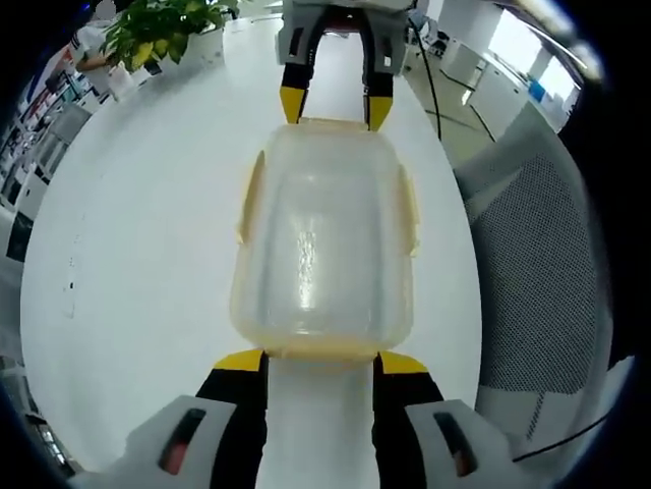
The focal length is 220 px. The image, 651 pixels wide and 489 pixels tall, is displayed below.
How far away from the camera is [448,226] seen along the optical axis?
0.732 ft

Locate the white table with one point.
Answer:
[132,255]

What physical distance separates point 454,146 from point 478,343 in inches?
73.51

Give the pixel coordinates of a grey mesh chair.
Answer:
(539, 265)

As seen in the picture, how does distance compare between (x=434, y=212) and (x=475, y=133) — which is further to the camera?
(x=475, y=133)

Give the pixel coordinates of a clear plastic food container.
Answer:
(320, 245)

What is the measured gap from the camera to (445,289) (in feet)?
0.65

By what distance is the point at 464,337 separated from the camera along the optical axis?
7.18 inches

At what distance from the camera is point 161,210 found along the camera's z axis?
0.681 feet

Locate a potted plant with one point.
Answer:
(163, 31)

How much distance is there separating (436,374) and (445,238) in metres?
0.15

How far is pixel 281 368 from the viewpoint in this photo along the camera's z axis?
0.543ft

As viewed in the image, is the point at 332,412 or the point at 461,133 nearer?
the point at 332,412

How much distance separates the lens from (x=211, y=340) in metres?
0.17

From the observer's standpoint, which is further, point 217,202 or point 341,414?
point 217,202

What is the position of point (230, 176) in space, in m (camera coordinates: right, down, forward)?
(-0.107, -0.088, 0.225)

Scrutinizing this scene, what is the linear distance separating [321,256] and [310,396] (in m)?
0.12

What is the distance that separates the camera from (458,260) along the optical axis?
0.21m

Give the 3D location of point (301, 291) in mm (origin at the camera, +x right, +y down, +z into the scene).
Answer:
(-15, 29, 156)

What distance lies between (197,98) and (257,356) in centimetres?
45.6

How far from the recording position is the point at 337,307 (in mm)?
153
